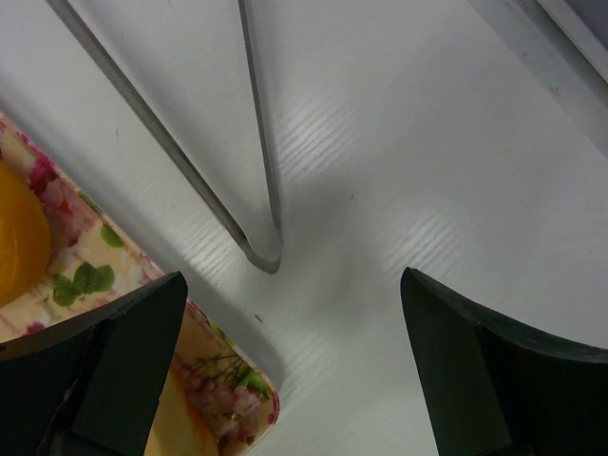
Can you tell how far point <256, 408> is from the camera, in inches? about 8.3 inches
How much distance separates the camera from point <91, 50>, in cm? about 19.3 centimetres
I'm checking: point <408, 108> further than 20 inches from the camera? no
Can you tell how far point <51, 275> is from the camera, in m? about 0.202 metres
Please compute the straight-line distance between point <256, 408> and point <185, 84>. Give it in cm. about 18.0 centimetres
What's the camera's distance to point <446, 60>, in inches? about 7.5 inches
